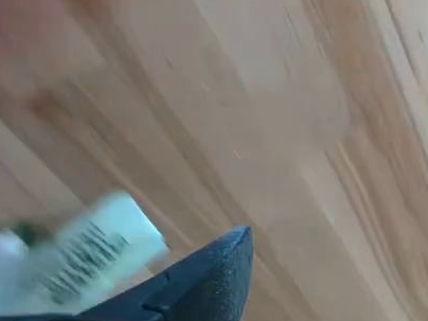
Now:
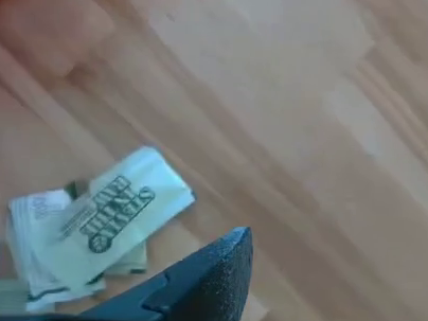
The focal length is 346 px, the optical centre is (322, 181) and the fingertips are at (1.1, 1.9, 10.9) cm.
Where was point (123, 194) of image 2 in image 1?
[93, 242]
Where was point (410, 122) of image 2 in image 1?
[363, 199]
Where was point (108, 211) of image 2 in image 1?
[77, 260]
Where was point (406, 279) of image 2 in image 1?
[334, 314]
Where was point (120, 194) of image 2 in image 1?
[89, 242]
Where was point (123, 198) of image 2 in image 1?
[93, 247]
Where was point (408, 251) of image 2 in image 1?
[339, 294]
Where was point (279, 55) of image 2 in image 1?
[270, 123]
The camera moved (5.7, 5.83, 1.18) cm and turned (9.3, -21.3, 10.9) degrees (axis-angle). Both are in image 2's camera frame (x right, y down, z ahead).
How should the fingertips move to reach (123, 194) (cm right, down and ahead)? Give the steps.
Same point in image 1: (93, 242)
Lens distortion: small
With the camera's turn undone = (93, 242) rotated by (-9.3, 21.3, -10.9) degrees = (259, 316)
Shift in x = 259 - 123 = 136 px
Pixels from centre = 259 - 322 = -63 px
Depth = (focal length * move right - pixels from centre * move ahead) / shift = (346 * 5.7 - (-63) * 1.18) / 136 = (1972.2 - (-74.34)) / 136 = 2046.54 / 136 = 15.0 cm
Right of the camera = (x - centre x) * depth / focal length = (123 - 322) * 15.0 / 346 = -8.6 cm
Down from the camera = (y - centre y) * depth / focal length = (194 - 181) * 15.0 / 346 = 0.6 cm
Offset = (right, down, depth) - fingertips = (-8.6, 0.6, 15.0) - (1.1, 1.9, 10.9) = (-9.7, -1.3, 4.1) cm
Between the fingers? no
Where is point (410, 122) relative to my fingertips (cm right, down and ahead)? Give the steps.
Same point in image 1: (363, 199)
Lens distortion: small
With the camera's turn undone = (363, 199) rotated by (-9.3, 21.3, -10.9) degrees = (518, 240)
Shift in y = 240 - 122 = 118 px
Pixels from centre = 240 - 181 = 59 px
Depth = (focal length * move down - pixels from centre * move ahead) / shift = (346 * 5.83 - 59 * 1.18) / 118 = (2017.18 - 69.62) / 118 = 1947.56 / 118 = 16.5 cm
Right of the camera = (x - centre x) * depth / focal length = (410 - 322) * 16.5 / 346 = 4.2 cm
Down from the camera = (y - centre y) * depth / focal length = (122 - 181) * 16.5 / 346 = -2.8 cm
Offset = (right, down, depth) - fingertips = (4.2, -2.8, 16.5) - (1.1, 1.9, 10.9) = (3.1, -4.7, 5.6) cm
Between the fingers? no
